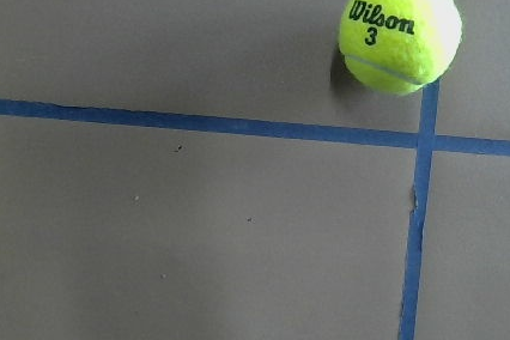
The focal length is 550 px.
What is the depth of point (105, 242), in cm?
36.1
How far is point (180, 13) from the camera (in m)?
0.354
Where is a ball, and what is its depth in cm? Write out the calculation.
Location: (399, 32)
Endpoints: (343, 56), (457, 8)
Size in pixels = √((457 - 343)² + (56 - 8)²) = 124 px
Actual size ≈ 6.5 cm
Distance = focal length · actual size / size in pixels = 550 · 6.5 / 124 = 28.8 cm
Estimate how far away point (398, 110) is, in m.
0.358
